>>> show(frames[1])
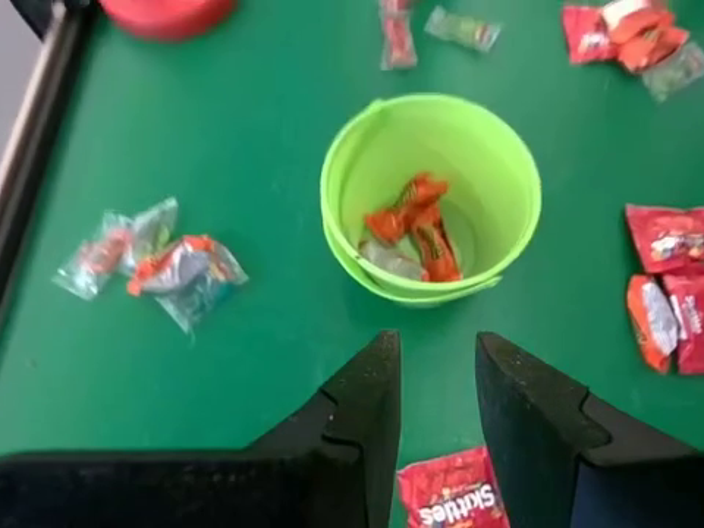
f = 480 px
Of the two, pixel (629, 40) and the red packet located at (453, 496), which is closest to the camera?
The red packet located at (453, 496)
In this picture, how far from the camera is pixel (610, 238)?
413 millimetres
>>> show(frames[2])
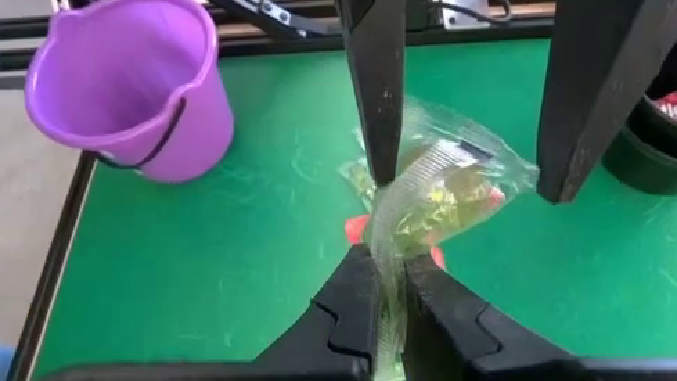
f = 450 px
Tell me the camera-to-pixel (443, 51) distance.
509 millimetres
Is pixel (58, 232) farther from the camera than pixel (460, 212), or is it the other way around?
Pixel (58, 232)
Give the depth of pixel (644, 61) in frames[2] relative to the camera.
90 millimetres
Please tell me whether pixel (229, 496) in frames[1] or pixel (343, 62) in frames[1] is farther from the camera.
Pixel (343, 62) in frames[1]
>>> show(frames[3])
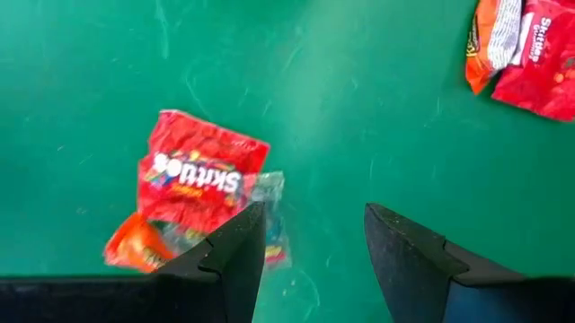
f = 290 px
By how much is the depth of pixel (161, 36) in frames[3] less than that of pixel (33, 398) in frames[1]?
202 millimetres
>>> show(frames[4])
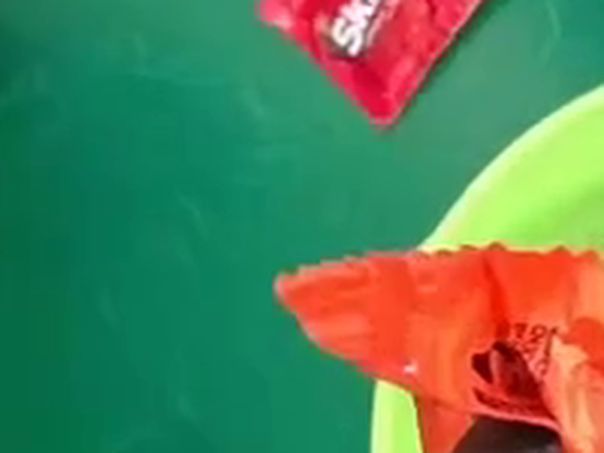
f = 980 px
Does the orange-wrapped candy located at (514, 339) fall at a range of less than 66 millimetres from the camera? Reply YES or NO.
NO
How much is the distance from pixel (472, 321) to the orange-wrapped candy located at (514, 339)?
5 millimetres
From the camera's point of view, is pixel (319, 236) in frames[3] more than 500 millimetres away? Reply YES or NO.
NO
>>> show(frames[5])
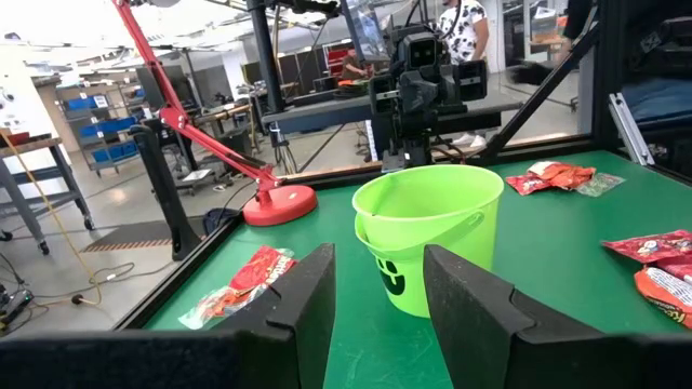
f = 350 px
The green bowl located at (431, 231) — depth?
286 millimetres
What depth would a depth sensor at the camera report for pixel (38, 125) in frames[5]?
4259 millimetres
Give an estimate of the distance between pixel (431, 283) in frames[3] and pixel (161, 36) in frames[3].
212 millimetres
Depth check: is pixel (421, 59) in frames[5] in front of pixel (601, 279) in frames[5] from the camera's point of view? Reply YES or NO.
NO
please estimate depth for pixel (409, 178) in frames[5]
415 millimetres
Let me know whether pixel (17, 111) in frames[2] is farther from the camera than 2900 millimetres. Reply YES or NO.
NO
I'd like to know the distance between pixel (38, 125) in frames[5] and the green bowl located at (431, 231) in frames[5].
5635 millimetres
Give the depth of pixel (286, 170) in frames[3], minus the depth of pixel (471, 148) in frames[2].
123 millimetres
